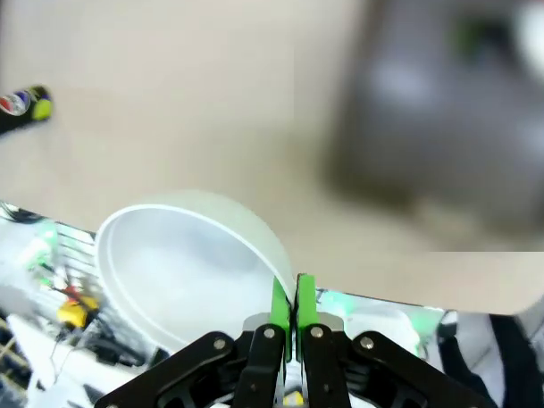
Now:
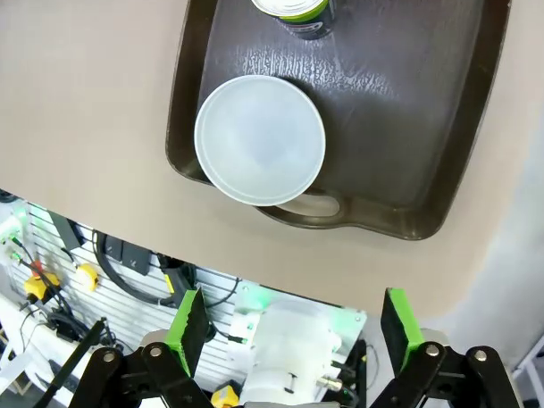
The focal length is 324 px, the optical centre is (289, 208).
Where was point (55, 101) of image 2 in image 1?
[129, 109]
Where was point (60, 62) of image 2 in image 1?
[135, 60]
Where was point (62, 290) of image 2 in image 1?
[100, 313]
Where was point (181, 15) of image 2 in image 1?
[327, 17]
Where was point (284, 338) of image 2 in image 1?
hidden
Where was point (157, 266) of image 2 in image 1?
hidden
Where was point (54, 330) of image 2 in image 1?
[93, 355]
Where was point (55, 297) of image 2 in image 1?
[94, 321]
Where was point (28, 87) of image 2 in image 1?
[80, 91]
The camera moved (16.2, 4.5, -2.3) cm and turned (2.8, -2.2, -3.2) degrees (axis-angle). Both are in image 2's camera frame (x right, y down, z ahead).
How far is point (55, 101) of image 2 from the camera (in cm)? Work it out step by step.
In image 1: (129, 109)
Lens distortion: too large to triangulate
Depth by eye ~ 34.2 cm
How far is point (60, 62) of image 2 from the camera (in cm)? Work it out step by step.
In image 1: (135, 60)
Lens distortion: too large to triangulate
Depth by eye ~ 31.9 cm
